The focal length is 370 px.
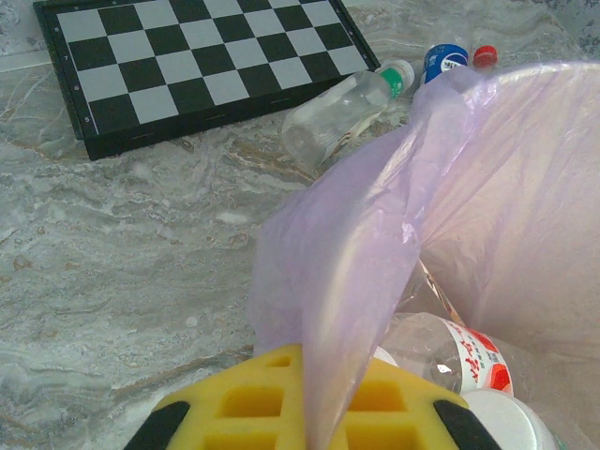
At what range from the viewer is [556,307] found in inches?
9.85

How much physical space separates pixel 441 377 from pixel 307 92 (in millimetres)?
350

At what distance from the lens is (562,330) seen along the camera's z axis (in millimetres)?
257

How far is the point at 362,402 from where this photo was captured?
7.0 centimetres

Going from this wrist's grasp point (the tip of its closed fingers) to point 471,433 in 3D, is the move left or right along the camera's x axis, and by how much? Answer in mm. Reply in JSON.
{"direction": "right", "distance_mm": 23}

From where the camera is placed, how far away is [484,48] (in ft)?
1.706

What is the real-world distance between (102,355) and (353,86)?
0.388m

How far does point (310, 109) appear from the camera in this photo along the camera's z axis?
15.62 inches

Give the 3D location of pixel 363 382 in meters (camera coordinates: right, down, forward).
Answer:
(0.011, 0.030, 0.070)

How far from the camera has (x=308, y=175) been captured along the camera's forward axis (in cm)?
43.6

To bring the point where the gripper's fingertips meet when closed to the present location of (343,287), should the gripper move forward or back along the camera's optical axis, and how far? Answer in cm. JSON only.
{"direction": "back", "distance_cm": 2.2}

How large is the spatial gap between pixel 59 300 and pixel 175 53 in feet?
0.931

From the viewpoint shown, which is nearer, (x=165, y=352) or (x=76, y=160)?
(x=165, y=352)

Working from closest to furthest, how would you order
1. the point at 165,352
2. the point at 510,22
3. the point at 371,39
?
1. the point at 165,352
2. the point at 371,39
3. the point at 510,22

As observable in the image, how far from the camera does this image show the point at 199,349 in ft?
1.142

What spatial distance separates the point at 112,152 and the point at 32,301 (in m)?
0.164

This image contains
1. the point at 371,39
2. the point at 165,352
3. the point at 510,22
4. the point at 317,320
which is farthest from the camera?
the point at 510,22

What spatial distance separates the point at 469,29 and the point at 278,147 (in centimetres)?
40.1

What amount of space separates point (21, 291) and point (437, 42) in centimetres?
62.1

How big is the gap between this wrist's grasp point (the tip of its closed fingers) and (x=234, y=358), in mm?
283

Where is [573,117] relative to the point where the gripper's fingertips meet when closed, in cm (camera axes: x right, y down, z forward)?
(10.7, -7.9, 5.4)

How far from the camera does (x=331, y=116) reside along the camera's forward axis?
0.409 metres

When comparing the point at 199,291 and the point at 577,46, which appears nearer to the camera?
the point at 199,291

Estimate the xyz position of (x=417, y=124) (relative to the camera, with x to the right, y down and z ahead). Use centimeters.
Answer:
(3.0, -2.7, 9.8)

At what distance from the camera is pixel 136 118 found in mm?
372

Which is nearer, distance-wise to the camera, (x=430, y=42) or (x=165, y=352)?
(x=165, y=352)

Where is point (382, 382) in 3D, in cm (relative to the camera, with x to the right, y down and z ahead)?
(1.5, 3.0, 7.0)
